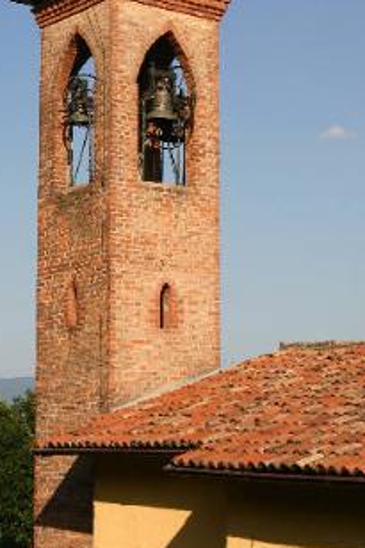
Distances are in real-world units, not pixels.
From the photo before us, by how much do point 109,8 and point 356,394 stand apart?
19.9ft

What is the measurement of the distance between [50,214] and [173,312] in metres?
2.06

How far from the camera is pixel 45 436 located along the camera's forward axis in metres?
14.5

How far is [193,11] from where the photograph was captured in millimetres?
15122

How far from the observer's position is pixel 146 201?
1441 cm

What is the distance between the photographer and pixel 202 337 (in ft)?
48.6

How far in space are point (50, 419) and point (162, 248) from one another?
2.50 metres

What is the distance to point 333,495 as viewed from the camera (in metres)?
9.19

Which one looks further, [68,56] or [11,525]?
[11,525]

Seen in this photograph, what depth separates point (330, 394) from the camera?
11123 millimetres

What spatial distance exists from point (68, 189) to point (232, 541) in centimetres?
630

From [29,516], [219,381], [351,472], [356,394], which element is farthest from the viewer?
[29,516]

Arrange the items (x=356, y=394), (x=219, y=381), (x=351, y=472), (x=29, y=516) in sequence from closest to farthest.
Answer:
(x=351, y=472) → (x=356, y=394) → (x=219, y=381) → (x=29, y=516)

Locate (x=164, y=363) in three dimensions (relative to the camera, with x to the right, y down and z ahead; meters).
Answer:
(-0.21, 1.08, 14.32)

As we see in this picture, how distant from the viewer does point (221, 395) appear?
40.6ft

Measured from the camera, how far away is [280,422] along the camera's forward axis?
10.5m

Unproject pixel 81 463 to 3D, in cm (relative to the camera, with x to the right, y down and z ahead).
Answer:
(-119, 222, 1390)

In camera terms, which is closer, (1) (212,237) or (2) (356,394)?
(2) (356,394)

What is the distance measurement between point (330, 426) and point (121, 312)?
453cm

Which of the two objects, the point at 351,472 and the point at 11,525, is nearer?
the point at 351,472

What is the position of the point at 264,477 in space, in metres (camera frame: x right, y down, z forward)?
(0.64, 1.59, 9.33)

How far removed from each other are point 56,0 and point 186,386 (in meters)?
5.31

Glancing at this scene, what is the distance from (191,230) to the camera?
14866 mm
